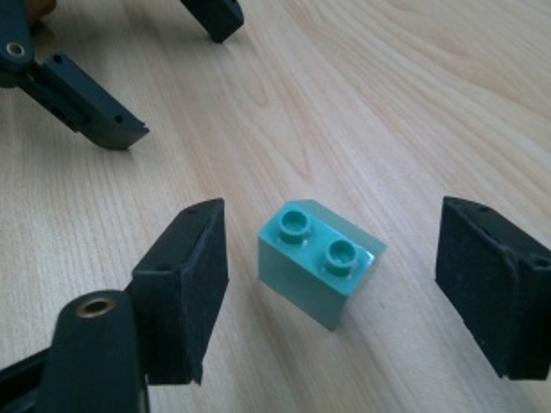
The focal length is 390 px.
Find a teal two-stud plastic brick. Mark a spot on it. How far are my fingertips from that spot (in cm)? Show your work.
Where the fingertips would meet: pixel (332, 220), depth ≈ 11.2 cm
Teal two-stud plastic brick: pixel (318, 254), depth ≈ 11.0 cm
Ahead = object depth - fingertip depth = 11.0 - 11.2 = -0.2 cm
Right of the fingertips ≈ -0.4 cm
Down from the fingertips ≈ 0.9 cm
Total distance = sqrt(ahead^2 + right^2 + down^2) = sqrt((-0.2)^2 + (-0.4)^2 + 0.9^2) = 1.0 cm
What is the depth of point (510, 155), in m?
0.183
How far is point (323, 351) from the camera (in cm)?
12.3
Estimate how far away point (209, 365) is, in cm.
11.8
